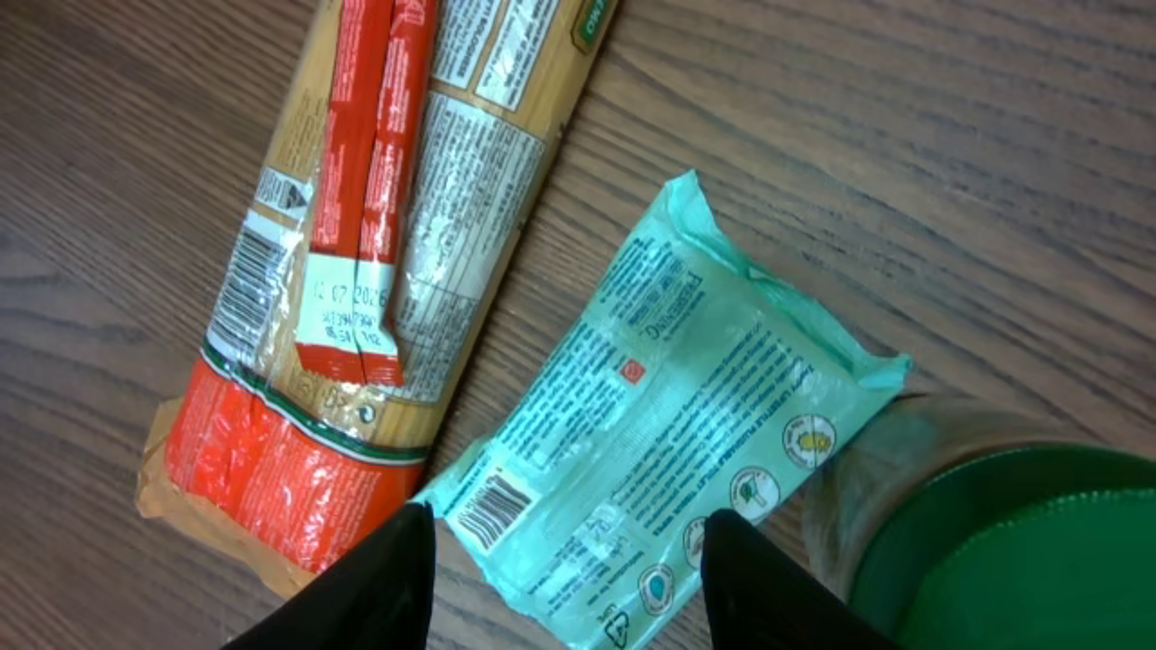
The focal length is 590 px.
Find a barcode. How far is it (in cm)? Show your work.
Pixel: (492, 511)
Edges: (474, 496), (510, 526)
Size in pixels = √((510 − 474)² + (526 − 496)²) = 47 px
Actual size ≈ 1.3 cm
Depth = focal length × actual size / size in pixels = 590 × 1.3 / 47 = 16.3 cm
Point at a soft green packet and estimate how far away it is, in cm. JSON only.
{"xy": [708, 387], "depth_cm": 14.6}
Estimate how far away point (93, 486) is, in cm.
22.7
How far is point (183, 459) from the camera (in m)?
0.183
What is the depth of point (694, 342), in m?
0.146
